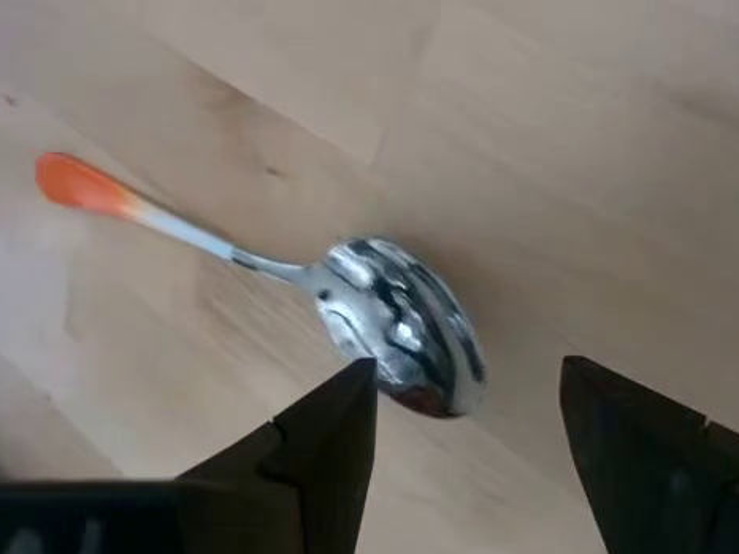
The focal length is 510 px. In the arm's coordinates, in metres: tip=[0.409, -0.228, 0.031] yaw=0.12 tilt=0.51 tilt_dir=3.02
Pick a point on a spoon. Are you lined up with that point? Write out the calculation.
Spoon: pixel (395, 319)
Going straight down, the gripper lands at: (514, 333)
Gap right in the picture ≈ -0.024 m
Gap up in the picture ≈ 0.006 m
Picture right, in the arm's axes = (cos(yaw), sin(yaw)) = (cos(0.12), sin(0.12)) = (0.993, 0.120)
Picture up, in the arm's axes = (-sin(yaw), cos(yaw)) = (-0.120, 0.993)
Move = gap right · picture right + gap up · picture up = -0.024 · (0.993, 0.120) + 0.006 · (-0.120, 0.993) = (-0.025, 0.003) m
Target = tip + move = (0.409, -0.228) + (-0.025, 0.003) = (0.384, -0.225) m
Length of the move = √((-0.025)² + 0.003²) = 0.025 m
Lined up (within 0.02 m)? 0.025 ≥ 0.02, so no
